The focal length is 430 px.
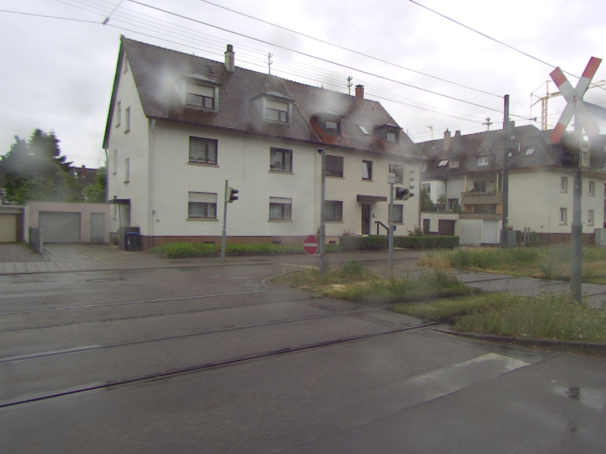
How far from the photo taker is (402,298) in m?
8.06

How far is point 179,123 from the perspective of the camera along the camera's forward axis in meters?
22.0

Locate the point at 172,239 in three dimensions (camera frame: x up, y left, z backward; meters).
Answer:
(-0.56, 5.94, -19.86)

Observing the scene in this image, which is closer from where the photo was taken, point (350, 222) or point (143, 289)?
point (143, 289)

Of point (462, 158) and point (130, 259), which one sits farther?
point (462, 158)

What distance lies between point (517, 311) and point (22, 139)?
71805 millimetres

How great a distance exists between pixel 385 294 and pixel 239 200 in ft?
54.2

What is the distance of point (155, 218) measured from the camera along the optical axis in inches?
843

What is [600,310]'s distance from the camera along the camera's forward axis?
7.02 meters

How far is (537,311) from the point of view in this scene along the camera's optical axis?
239 inches

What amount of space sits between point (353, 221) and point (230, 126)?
10.3 metres

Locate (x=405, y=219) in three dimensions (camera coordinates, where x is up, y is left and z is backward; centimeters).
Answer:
(53, -762, -3179)

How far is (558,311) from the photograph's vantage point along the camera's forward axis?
6.21m

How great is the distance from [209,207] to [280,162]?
16.9 ft

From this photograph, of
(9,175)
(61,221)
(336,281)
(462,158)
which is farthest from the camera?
(9,175)

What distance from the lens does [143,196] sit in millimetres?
21269

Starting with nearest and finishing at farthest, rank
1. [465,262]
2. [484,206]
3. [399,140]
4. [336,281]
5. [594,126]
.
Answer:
[594,126] < [336,281] < [465,262] < [399,140] < [484,206]

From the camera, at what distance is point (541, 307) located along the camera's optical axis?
5.97m

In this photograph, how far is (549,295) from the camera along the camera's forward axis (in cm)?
608

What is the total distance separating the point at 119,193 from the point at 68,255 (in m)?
9.06

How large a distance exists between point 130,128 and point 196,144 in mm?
3777

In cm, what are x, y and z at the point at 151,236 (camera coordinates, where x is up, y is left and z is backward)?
(-46, 740, -2133)

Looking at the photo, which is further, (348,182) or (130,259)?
(348,182)
